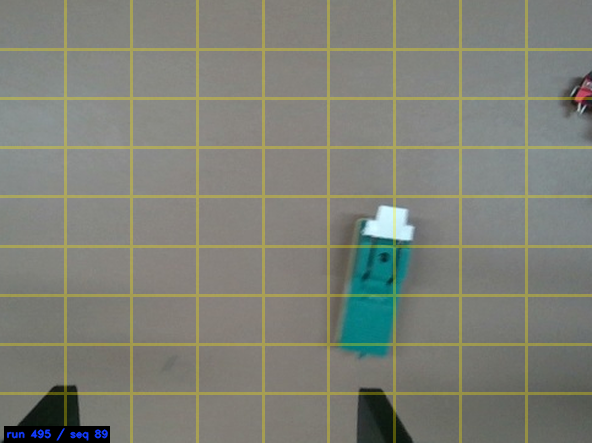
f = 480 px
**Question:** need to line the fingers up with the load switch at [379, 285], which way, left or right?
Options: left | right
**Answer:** right

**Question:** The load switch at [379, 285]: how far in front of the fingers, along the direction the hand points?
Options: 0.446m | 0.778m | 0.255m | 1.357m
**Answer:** 0.255m

